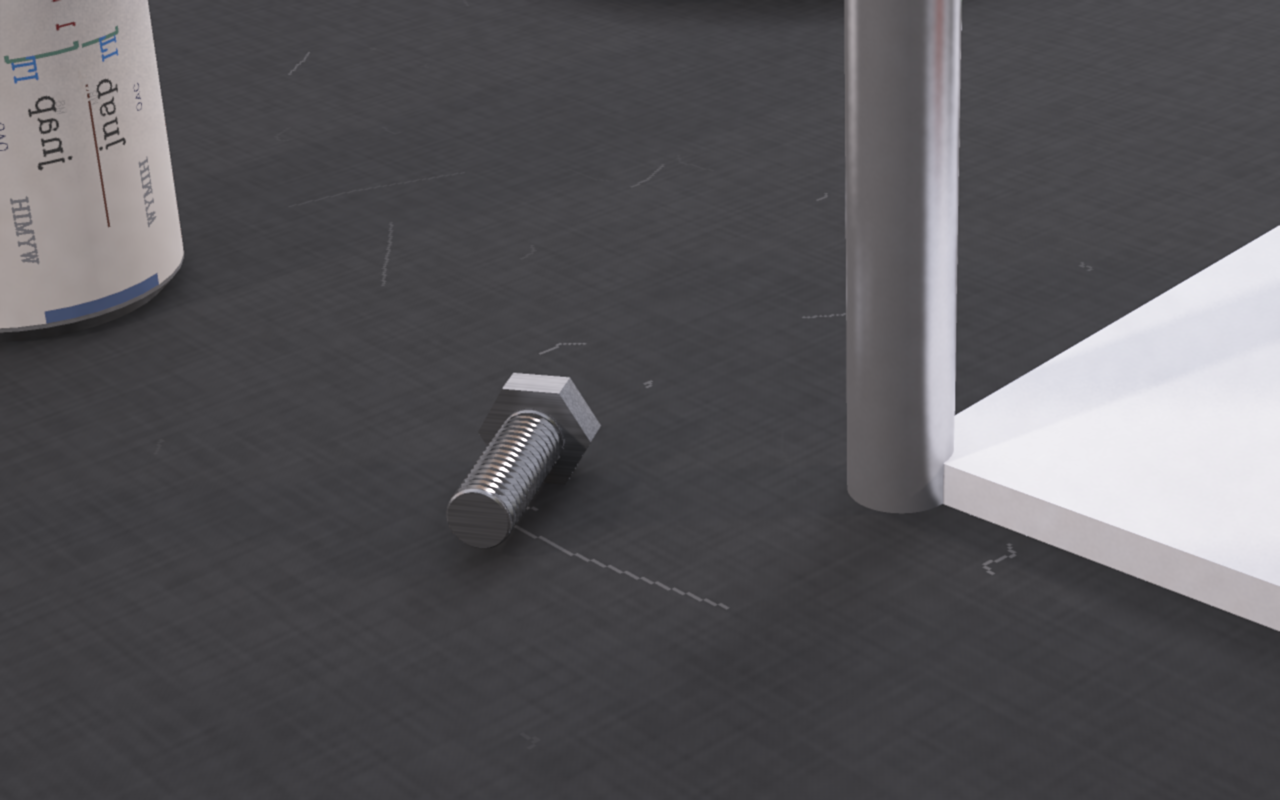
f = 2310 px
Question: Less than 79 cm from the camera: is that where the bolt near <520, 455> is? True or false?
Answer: True.

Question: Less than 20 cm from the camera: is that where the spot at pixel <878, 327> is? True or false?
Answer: False.

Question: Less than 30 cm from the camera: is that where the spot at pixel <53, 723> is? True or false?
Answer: False.

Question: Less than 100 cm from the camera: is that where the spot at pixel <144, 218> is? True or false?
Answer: True.

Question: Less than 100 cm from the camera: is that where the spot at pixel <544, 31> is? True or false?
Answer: True.

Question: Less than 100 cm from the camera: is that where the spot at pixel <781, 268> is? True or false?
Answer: True.

